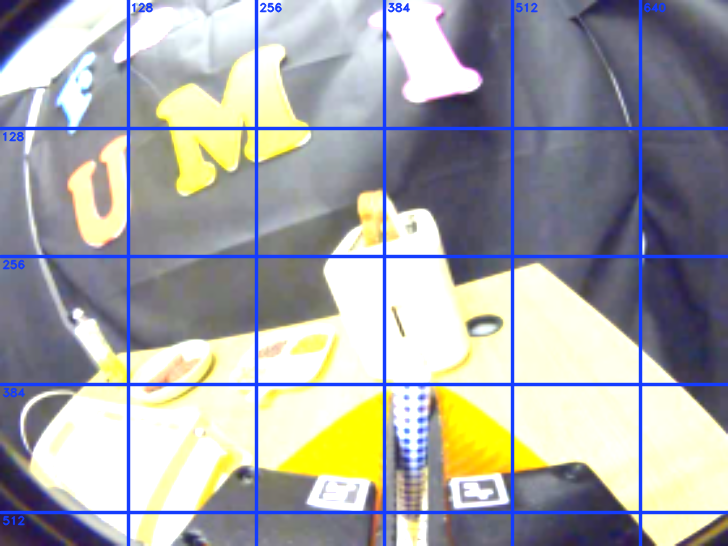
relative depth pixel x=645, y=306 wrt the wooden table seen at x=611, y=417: 0.39 metres.
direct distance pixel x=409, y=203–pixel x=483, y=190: 0.15 metres.
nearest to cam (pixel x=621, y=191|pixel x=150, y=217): Pixel x=621, y=191.
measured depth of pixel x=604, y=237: 0.56 metres.
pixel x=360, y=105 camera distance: 0.54 metres.
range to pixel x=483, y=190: 0.57 metres.
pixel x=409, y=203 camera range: 0.59 metres.
